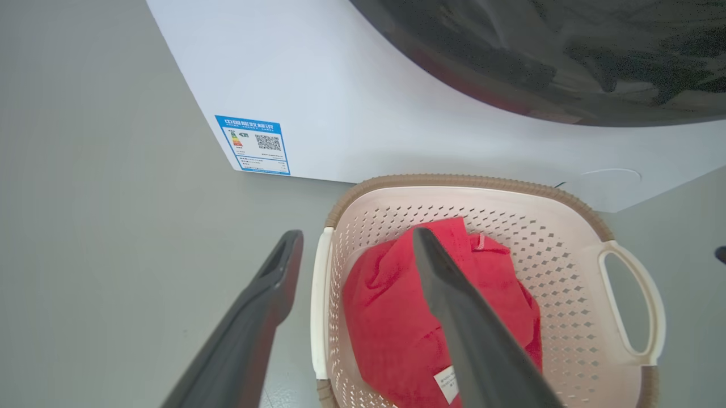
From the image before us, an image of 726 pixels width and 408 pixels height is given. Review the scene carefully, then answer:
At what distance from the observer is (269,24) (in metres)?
0.223

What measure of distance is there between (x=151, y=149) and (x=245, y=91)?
29.6 cm

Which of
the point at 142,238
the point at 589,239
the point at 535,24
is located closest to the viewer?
the point at 535,24

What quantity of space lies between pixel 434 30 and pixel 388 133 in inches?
5.58

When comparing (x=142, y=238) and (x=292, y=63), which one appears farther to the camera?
(x=142, y=238)

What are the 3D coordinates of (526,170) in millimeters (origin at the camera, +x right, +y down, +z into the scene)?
(212, -59, 368)

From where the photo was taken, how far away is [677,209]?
21.26 inches

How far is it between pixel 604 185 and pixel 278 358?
50.3cm

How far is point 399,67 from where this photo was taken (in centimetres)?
24.4

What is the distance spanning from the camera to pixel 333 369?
0.837 feet

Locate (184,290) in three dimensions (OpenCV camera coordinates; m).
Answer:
(-0.239, 0.100, 0.367)

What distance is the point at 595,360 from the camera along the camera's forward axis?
0.287 meters

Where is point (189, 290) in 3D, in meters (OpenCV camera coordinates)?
(-0.233, 0.101, 0.367)

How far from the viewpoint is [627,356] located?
26.2 cm

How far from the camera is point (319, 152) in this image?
36.9 cm

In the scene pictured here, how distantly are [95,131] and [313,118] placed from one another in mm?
446

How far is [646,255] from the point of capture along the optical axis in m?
0.485

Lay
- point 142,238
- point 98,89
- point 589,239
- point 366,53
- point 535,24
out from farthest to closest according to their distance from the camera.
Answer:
point 98,89, point 142,238, point 589,239, point 366,53, point 535,24

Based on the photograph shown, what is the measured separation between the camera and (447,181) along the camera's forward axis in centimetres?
31.6

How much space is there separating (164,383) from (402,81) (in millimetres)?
419

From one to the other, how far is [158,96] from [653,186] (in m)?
0.832

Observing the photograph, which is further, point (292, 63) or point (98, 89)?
point (98, 89)

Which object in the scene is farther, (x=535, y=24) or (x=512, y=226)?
(x=512, y=226)
